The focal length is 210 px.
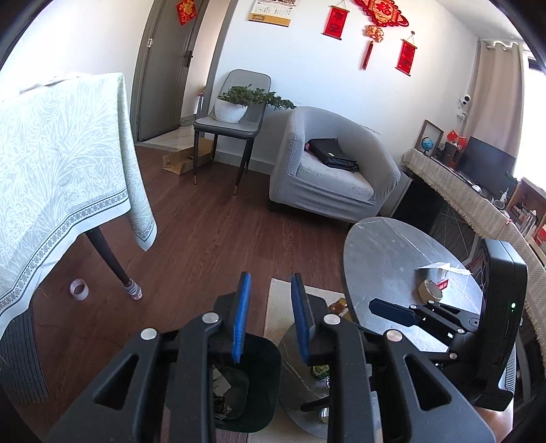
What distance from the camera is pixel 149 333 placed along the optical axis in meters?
0.065

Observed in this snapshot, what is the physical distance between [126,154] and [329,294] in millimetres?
916

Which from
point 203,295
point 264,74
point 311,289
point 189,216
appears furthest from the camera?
point 264,74

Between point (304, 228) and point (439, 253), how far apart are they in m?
0.885

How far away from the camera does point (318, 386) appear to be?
442 mm

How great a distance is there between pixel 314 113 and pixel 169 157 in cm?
112.6

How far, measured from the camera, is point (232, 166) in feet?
5.589

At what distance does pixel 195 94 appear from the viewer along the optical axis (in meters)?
2.360

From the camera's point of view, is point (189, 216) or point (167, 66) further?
point (167, 66)

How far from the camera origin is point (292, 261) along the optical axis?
101.1cm

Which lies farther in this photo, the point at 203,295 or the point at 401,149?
the point at 401,149

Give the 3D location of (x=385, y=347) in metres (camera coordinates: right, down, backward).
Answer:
(0.044, 0.047, -0.062)

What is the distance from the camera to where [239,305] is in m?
0.090

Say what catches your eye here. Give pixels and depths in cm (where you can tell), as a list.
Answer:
- tape roll (79, 290)
- grey armchair (331, 170): 114.3 cm
- plant (239, 102): 107.4 cm
- pale patterned cloth (61, 177)

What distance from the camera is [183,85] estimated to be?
201.4cm

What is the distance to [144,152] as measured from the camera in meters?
1.611

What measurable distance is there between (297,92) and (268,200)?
0.871 m

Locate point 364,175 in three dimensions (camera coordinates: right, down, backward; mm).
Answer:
(602, -326, -1238)
